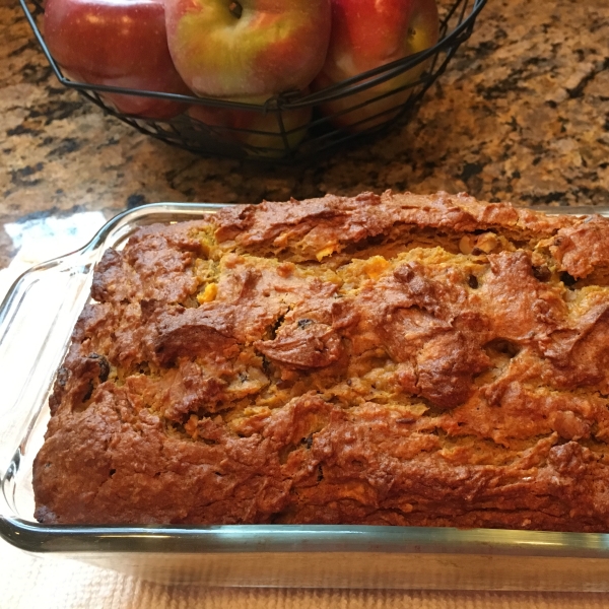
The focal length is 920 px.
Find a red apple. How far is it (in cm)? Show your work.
Position in the image: (256, 128)
Endpoints: (189, 115), (306, 134)
Span in pixels = √((306 - 189)² + (134 - 115)²) = 119 px
Actual span ≈ 6.0 cm
Depth = focal length × actual span / span in pixels = 920 × 6.0 / 119 = 46.4 cm
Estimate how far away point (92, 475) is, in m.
0.350
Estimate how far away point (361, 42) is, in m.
0.439
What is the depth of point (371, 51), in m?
0.440
